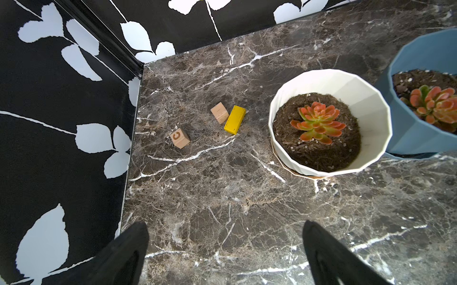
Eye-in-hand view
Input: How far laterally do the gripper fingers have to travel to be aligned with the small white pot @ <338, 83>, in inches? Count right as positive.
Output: 6.4
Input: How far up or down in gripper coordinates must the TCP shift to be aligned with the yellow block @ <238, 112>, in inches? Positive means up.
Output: -1.0
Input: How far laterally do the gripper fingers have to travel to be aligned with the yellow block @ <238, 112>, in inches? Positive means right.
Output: 1.3
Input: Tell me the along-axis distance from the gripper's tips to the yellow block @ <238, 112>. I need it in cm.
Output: 28.4
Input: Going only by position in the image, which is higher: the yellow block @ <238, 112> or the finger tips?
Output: the yellow block @ <238, 112>
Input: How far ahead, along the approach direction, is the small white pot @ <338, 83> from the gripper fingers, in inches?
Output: 6.9
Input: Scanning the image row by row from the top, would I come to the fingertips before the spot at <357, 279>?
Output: yes
